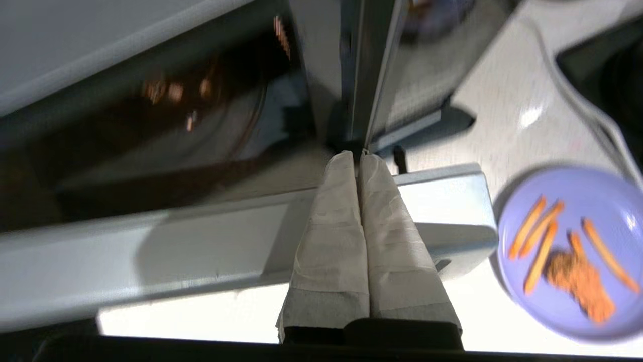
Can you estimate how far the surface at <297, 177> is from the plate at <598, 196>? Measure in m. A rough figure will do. 0.34
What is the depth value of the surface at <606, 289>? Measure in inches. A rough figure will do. 13
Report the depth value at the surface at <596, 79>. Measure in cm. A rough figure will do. 36
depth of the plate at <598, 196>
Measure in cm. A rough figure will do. 35
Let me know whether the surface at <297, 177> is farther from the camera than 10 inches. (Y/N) Y
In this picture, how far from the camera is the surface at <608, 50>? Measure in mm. 358
